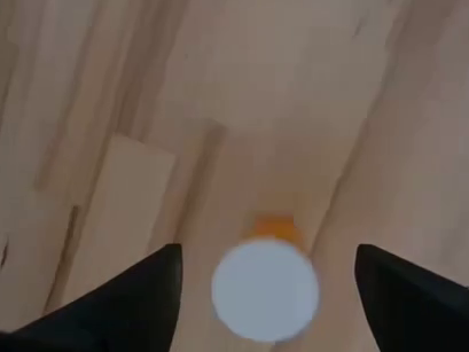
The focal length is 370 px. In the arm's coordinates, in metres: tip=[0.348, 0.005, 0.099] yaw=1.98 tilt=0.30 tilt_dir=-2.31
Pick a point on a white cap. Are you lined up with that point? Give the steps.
White cap: pixel (265, 280)
Where the gripper would land: (279, 237)
Error right in the image ≈ -0.005 m
Error up in the image ≈ -0.017 m
Image right, in the arm's axes = (cos(yaw), sin(yaw)) = (cos(1.98), sin(1.98)) = (-0.398, 0.917)
Image up, in the arm's axes = (-sin(yaw), cos(yaw)) = (-0.917, -0.398)
Move = error right × image right + error up × image up = -0.005 × (-0.398, 0.917) + (-0.017) × (-0.917, -0.398) = (0.018, 0.002) m
New position = tip + move = (0.348, 0.005) + (0.018, 0.002) = (0.366, 0.007) m
Length of the move = √(0.018² + 0.002²) = 0.018 m
Lined up (within 0.02 m)? 0.018 < 0.02, so yes
